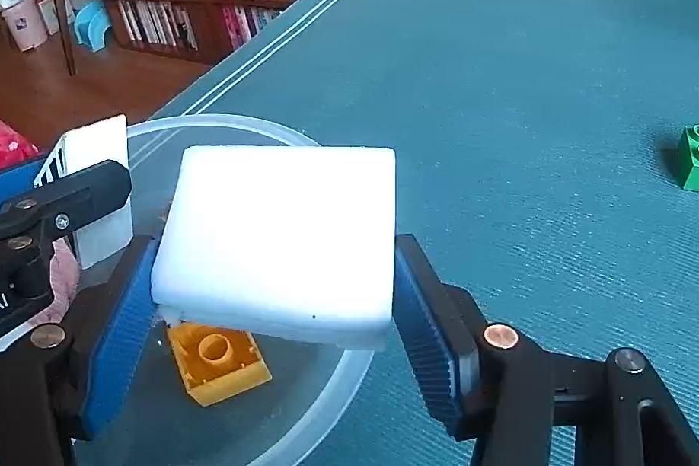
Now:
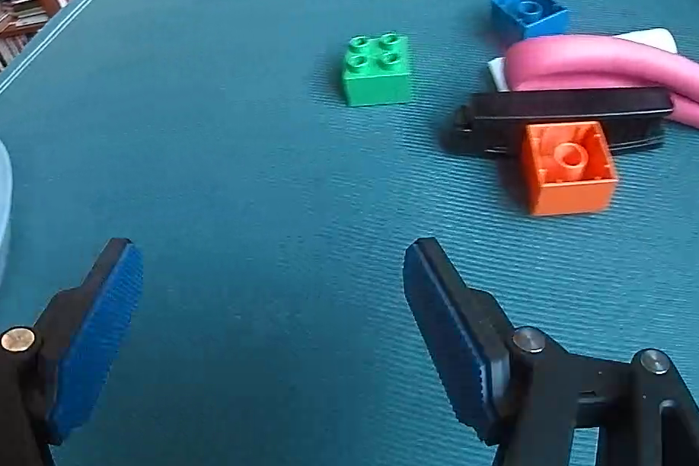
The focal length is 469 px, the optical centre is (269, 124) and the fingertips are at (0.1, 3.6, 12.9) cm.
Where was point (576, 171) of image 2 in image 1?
out of view
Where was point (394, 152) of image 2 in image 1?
out of view
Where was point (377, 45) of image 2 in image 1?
out of view
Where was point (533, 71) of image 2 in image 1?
out of view
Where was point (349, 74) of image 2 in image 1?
[695, 161]
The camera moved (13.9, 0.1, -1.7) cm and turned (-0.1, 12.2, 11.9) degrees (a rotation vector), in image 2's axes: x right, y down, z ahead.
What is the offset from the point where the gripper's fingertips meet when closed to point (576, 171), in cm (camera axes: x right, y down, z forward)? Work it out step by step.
Match in image 1: out of view, so can't triangulate
Depth ~ 14.3 cm
Right of the camera ~ 11.2 cm
Down from the camera ~ 1.7 cm
Offset = (right, down, depth) - fingertips = (11.2, 1.7, 14.3) - (0.1, 3.6, 12.9) = (11.1, -1.9, 1.4) cm
Between the fingers? no
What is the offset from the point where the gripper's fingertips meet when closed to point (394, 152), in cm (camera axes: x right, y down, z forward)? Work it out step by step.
Match in image 1: out of view, so can't triangulate
Depth ~ 20.3 cm
Right of the camera ~ 5.6 cm
Down from the camera ~ 1.3 cm
Offset = (right, down, depth) - fingertips = (5.6, 1.3, 20.3) - (0.1, 3.6, 12.9) = (5.5, -2.3, 7.4) cm
Between the fingers? no
